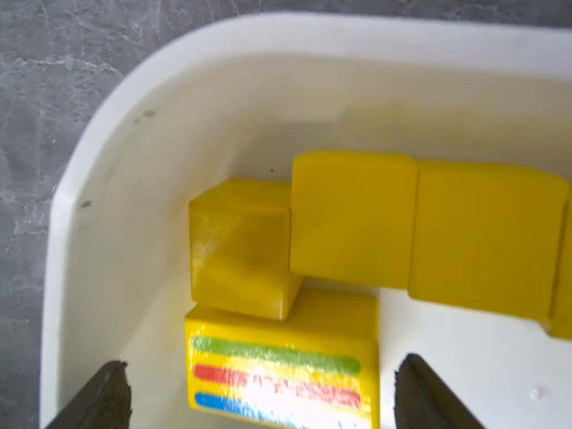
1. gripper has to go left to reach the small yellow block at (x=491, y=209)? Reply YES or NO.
NO
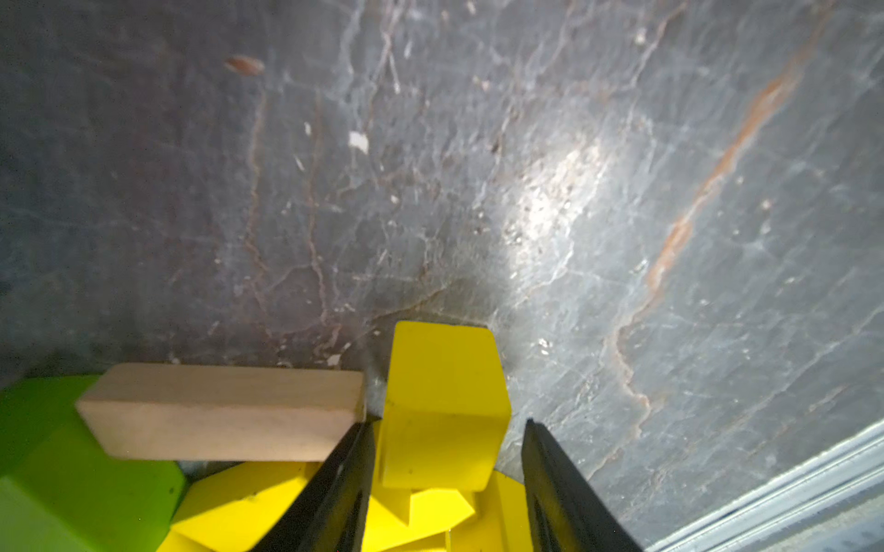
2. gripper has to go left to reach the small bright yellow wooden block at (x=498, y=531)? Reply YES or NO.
NO
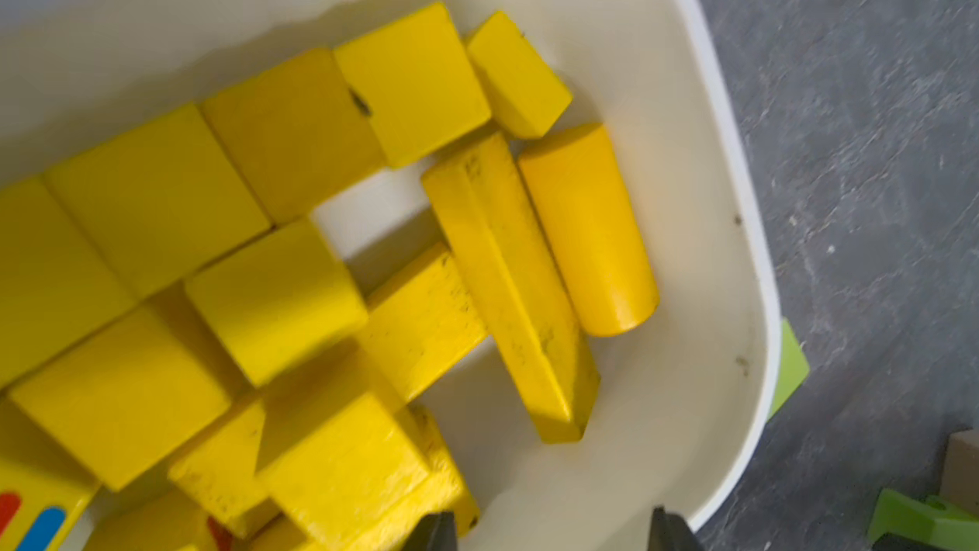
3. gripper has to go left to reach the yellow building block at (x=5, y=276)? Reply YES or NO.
YES
